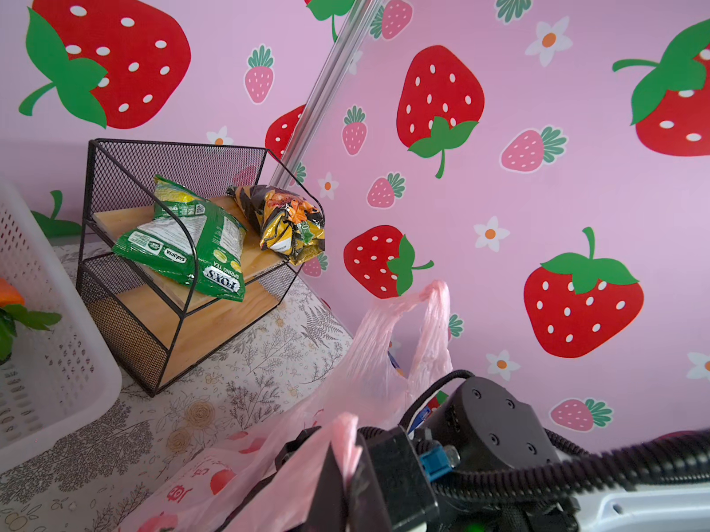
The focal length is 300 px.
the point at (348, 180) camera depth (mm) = 728
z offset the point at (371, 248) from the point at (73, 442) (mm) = 413
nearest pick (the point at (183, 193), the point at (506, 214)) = point at (183, 193)
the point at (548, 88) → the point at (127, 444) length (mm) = 782
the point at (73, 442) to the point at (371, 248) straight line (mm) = 585
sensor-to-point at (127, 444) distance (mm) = 338
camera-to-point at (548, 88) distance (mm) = 520
